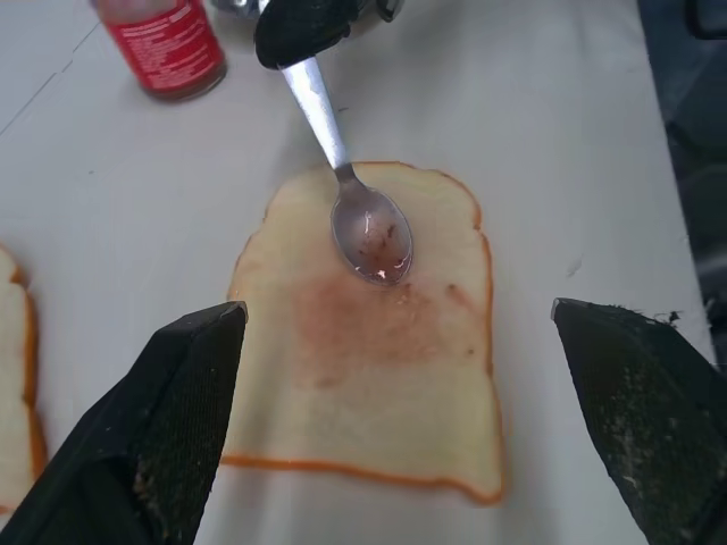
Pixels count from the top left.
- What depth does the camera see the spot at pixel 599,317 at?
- ~85 mm.
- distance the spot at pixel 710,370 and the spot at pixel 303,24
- ~147 mm.
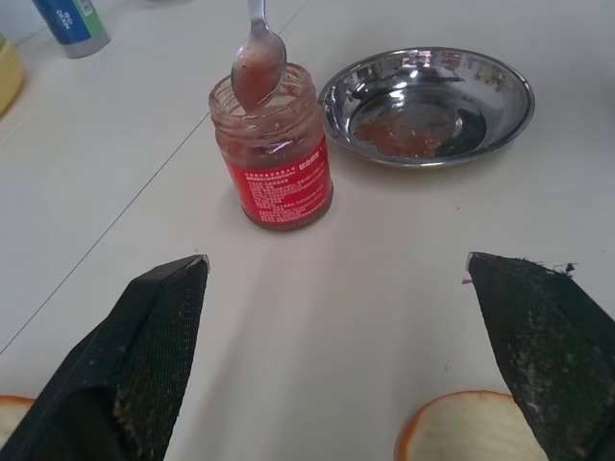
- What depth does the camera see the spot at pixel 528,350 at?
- ~74 mm.
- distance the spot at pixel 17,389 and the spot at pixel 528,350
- ~232 mm.
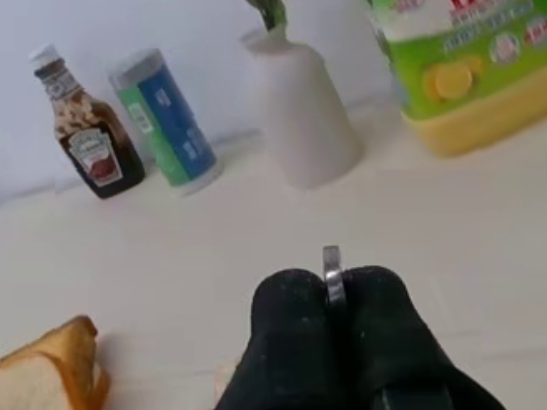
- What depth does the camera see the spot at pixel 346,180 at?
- ~573 mm.
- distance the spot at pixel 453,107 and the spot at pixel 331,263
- ~423 mm.
